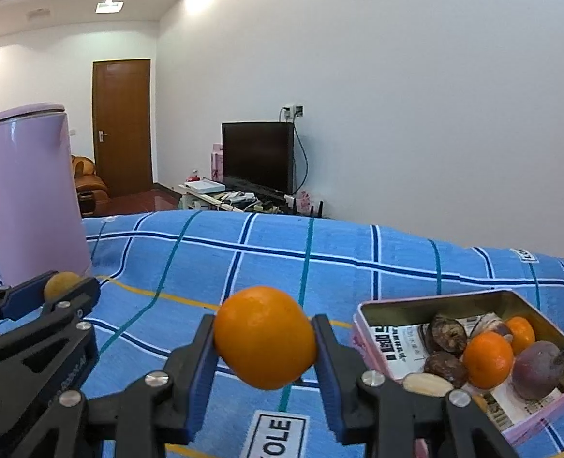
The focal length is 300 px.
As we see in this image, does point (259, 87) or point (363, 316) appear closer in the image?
point (363, 316)

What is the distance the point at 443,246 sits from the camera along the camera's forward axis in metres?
0.326

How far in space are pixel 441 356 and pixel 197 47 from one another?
336.4 cm

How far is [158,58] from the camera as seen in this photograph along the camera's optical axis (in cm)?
361.2

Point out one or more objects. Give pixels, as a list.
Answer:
- pink tin [533, 416]

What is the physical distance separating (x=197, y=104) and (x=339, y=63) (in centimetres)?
187.4

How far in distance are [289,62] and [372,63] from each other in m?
0.650

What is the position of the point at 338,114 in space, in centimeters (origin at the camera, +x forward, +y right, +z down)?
(153.7, 31.8, -63.1)

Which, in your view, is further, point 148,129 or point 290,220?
point 148,129

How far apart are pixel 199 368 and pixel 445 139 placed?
1.339 meters

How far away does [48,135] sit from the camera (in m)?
0.233

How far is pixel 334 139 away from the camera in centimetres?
159.4

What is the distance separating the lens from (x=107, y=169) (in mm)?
3755

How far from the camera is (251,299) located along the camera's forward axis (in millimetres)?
98

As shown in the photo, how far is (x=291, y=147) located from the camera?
67.28 inches

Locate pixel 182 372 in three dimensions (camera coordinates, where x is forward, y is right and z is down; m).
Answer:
(0.075, -0.028, 0.041)

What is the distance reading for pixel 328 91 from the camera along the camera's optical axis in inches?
61.32

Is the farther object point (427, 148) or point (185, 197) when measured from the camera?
point (185, 197)
